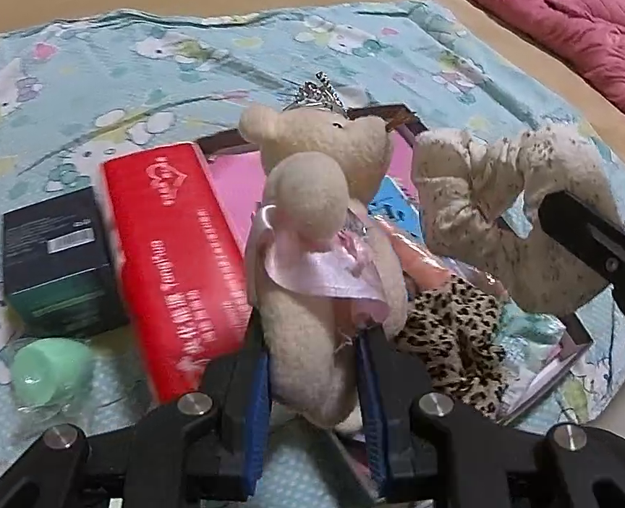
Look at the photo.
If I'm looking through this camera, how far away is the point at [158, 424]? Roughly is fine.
75 mm.
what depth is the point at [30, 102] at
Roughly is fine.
393 mm.
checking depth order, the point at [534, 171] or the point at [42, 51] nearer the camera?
The point at [534, 171].
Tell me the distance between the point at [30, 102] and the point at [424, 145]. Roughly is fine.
426 mm.
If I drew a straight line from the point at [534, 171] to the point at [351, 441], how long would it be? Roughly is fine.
182 mm.
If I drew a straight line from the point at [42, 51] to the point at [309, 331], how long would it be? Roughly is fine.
533 mm.
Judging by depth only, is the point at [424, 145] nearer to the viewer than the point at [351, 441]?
Yes.
